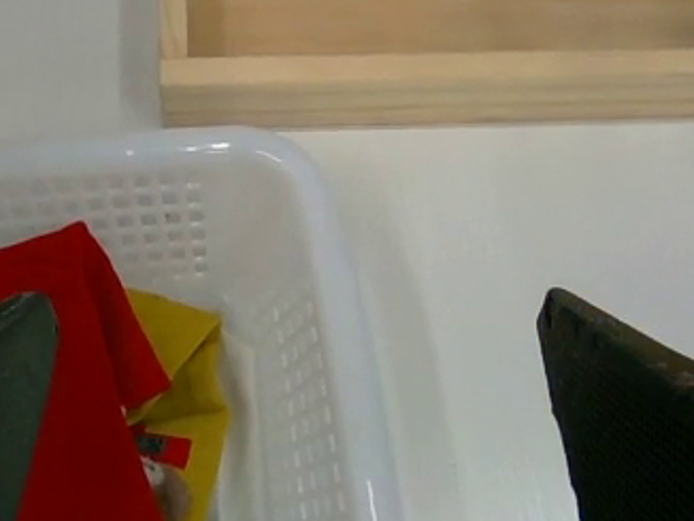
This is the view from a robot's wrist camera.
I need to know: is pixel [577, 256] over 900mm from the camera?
no

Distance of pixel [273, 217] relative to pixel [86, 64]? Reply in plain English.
Best guess: 182mm.

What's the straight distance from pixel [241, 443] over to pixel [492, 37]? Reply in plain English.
Approximately 270mm.

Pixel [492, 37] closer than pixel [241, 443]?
no

